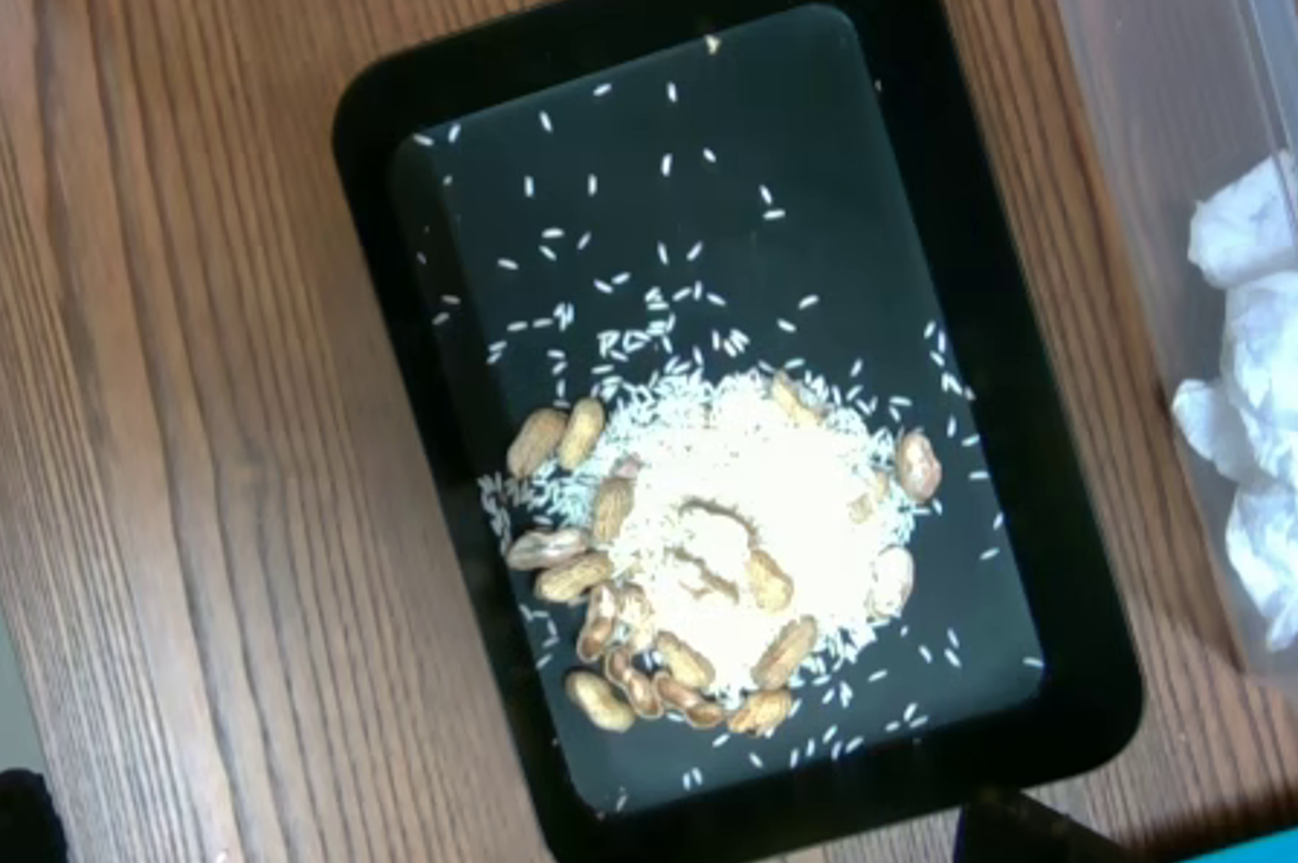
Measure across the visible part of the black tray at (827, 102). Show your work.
Physical span: about 19.4 cm
Edge pixels: (442, 499), (1033, 322)
Span in the image = sqrt((1033 - 442)^2 + (499 - 322)^2) = 617 px
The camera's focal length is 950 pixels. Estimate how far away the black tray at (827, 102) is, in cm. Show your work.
Distance = focal length * physical span / span in the image = 950 * 19.4 / 617 = 29.9 cm
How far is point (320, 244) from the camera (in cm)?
33.1
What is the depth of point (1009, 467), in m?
0.312
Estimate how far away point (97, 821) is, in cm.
34.4
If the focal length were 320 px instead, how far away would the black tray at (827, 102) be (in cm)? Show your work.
Distance = focal length * physical span / span in the image = 320 * 19.4 / 617 = 10.1 cm
